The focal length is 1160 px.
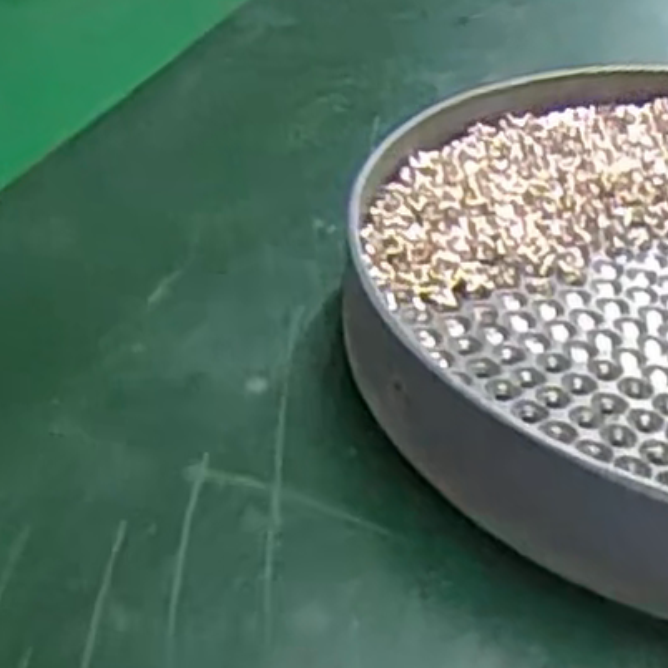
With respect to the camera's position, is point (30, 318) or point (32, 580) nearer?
point (32, 580)

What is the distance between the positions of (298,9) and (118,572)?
0.176 m

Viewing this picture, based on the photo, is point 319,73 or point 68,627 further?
point 319,73

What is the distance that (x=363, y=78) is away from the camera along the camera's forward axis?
9.85 inches

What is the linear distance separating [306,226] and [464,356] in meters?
0.052

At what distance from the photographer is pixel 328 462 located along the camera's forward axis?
0.514 feet

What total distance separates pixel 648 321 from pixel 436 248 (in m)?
0.033

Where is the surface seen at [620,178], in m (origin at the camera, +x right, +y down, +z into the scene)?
(0.048, -0.026, 0.194)

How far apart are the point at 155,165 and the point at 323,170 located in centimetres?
3.1

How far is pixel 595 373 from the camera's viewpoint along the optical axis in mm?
159

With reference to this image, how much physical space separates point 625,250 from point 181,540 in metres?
0.085

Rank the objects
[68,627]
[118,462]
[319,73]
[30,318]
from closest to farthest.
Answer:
1. [68,627]
2. [118,462]
3. [30,318]
4. [319,73]

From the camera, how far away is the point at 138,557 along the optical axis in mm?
141

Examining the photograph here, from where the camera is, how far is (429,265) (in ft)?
0.573

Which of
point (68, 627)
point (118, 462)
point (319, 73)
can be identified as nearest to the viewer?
point (68, 627)

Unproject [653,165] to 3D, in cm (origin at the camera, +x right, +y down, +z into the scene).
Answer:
(5.5, -2.9, 19.9)

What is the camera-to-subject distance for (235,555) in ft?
0.467

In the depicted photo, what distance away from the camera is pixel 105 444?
15.5 centimetres

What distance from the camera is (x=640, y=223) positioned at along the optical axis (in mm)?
188

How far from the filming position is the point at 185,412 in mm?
161

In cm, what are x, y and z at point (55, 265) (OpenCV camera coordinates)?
(-4.5, -1.1, 18.8)

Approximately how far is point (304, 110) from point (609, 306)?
3.60 inches

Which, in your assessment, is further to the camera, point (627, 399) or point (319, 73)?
point (319, 73)
